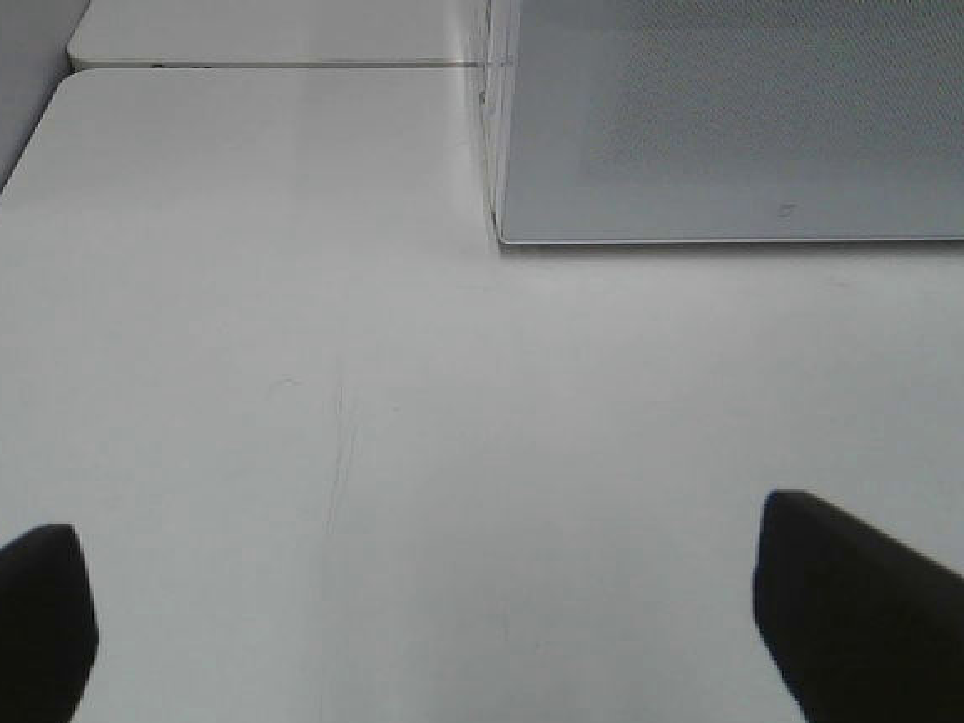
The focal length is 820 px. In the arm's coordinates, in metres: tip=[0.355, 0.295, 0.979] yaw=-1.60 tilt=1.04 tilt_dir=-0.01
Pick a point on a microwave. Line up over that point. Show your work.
Microwave: pixel (647, 121)
Spot straight below the gripper: below the picture
Gap right in the picture ≈ 0.123 m
Gap up in the picture ≈ 0.344 m
Picture right, in the arm's axes = (cos(yaw), sin(yaw)) = (cos(-1.60), sin(-1.60)) = (-0.029, -1.000)
Picture up, in the arm's axes = (-sin(yaw), cos(yaw)) = (1.000, -0.029)
Move = gap right * picture right + gap up * picture up = 0.123 * (-0.029, -1.000) + 0.344 * (1.000, -0.029) = (0.340, -0.133) m
Goal = tip + move = (0.355, 0.295) + (0.340, -0.133) = (0.695, 0.162) m
Distance to move = sqrt(0.340^2 + (-0.133)^2) = 0.365 m
Lined up already (within 0.02 m)? 0.365 >= 0.02, so no
